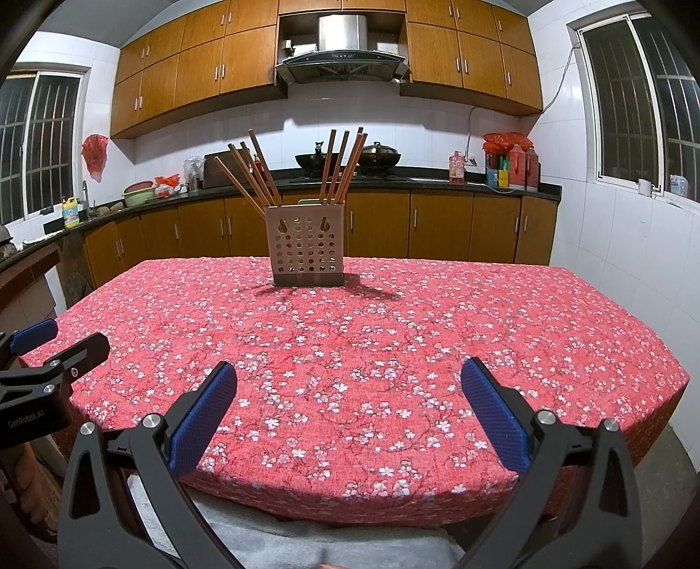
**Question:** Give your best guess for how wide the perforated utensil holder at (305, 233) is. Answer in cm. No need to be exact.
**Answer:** Best guess: 13 centimetres.

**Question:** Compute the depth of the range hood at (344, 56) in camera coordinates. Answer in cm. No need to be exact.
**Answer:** Depth: 125 centimetres.

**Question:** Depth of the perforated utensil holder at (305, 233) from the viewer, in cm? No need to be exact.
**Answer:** The depth is 43 centimetres.

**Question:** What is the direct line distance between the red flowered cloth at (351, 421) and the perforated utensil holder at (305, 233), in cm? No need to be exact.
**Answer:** Roughly 31 centimetres.

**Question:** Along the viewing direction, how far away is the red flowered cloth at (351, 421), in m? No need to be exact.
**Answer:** It's about 0.21 metres away.

